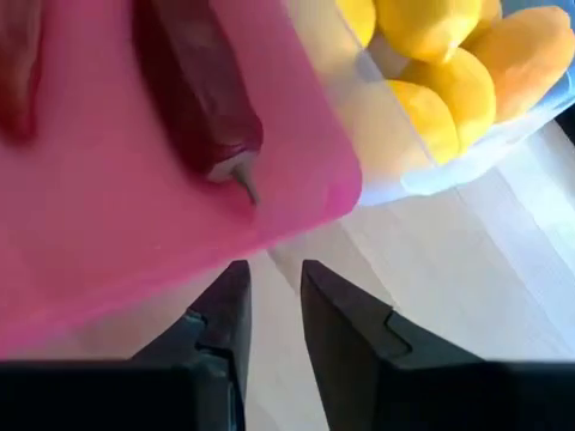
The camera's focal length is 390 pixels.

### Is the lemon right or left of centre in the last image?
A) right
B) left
A

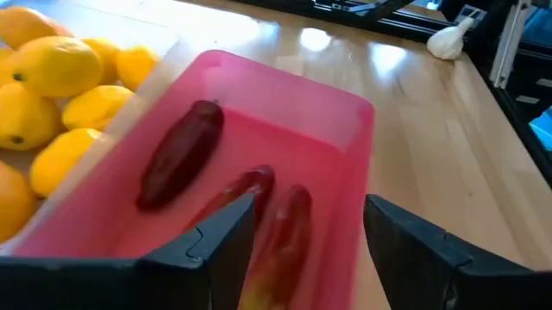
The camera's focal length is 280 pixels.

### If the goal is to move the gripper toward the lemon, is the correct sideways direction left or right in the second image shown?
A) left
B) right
A

